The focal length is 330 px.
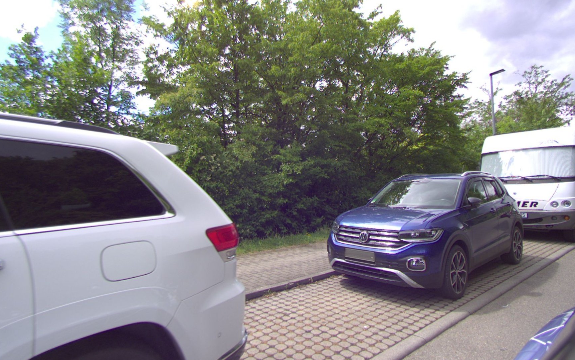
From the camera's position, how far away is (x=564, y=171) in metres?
7.84

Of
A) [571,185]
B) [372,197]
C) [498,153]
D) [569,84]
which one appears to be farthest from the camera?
[569,84]

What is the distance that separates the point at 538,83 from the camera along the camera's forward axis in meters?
36.9

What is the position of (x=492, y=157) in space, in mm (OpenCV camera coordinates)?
(5542, -593, 9187)

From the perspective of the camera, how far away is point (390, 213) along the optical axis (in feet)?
14.8

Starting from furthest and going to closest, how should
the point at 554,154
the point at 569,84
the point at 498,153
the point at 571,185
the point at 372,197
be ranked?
the point at 569,84 → the point at 498,153 → the point at 554,154 → the point at 571,185 → the point at 372,197

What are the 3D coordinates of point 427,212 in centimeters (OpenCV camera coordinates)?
(179, 40, 430)

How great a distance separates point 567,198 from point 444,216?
5559 millimetres

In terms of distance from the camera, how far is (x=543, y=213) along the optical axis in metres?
7.78

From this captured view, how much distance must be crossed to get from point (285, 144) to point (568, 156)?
24.6 feet

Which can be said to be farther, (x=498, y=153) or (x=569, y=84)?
(x=569, y=84)

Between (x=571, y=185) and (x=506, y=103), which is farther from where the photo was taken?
(x=506, y=103)

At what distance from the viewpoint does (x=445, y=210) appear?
4.34 m

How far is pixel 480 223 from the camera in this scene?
183 inches

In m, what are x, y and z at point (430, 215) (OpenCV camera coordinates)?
(1.79, 0.42, 4.22)

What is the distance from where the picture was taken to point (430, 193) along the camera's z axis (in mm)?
6893

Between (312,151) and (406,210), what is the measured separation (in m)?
7.03

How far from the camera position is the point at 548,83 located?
37.1m

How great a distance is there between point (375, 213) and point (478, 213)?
4.67 feet

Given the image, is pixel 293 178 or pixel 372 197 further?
pixel 293 178

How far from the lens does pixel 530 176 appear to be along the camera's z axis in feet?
26.7

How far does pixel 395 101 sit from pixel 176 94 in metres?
7.36

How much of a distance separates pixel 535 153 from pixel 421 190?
14.3 feet
